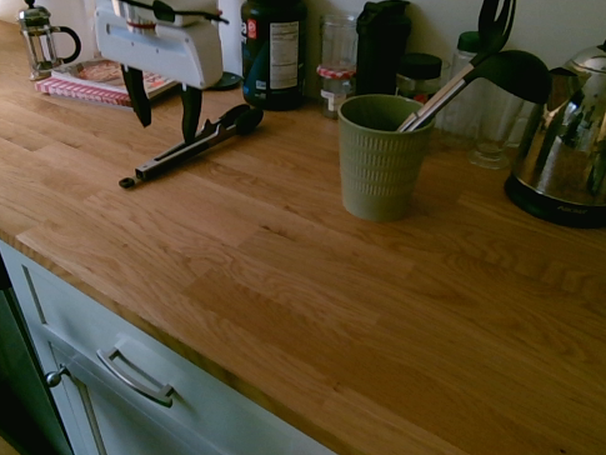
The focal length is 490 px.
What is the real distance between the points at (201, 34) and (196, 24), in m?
0.013
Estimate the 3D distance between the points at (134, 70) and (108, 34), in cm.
5.9
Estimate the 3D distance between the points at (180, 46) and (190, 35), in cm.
3.4
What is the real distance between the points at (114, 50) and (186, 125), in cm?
14.6
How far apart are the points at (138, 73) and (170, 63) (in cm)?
9.0
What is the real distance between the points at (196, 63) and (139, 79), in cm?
14.2
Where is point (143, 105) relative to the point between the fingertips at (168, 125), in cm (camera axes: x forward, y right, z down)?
-0.2, -3.7, -3.0
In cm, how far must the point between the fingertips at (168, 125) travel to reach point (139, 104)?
5.2
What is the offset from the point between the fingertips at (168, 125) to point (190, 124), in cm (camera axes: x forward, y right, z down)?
-3.7, 4.0, 0.3
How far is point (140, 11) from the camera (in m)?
0.591
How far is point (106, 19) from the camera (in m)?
0.666
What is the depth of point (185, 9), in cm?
56.9
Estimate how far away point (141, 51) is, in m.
0.658
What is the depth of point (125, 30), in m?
0.659
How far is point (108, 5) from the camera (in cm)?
65.3
